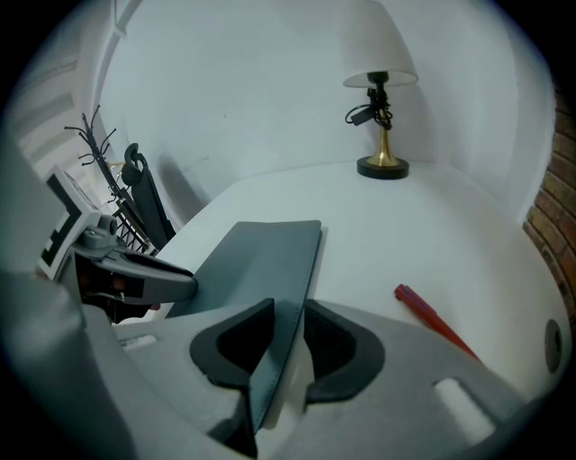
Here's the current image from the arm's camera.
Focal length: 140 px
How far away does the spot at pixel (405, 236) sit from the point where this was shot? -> Around 14.1 cm
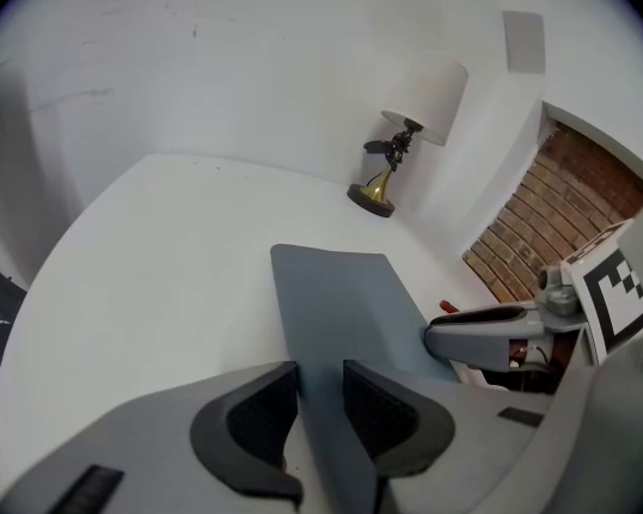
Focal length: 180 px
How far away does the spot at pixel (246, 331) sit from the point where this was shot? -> Around 11.8 cm
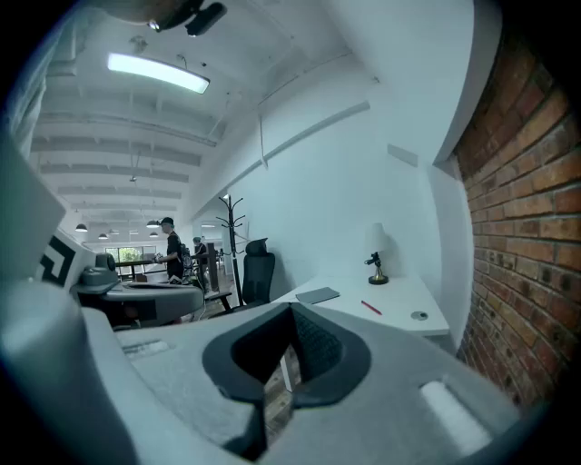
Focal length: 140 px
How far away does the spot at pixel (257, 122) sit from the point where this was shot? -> Around 173.6 cm
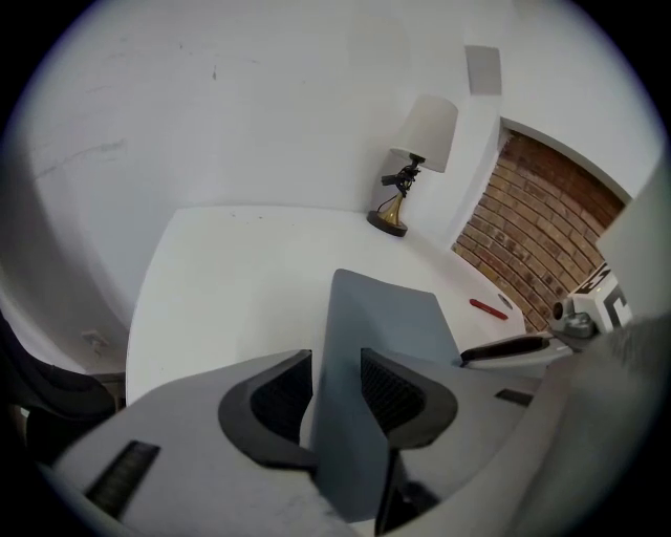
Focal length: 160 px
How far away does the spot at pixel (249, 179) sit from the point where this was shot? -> Around 28.7 cm
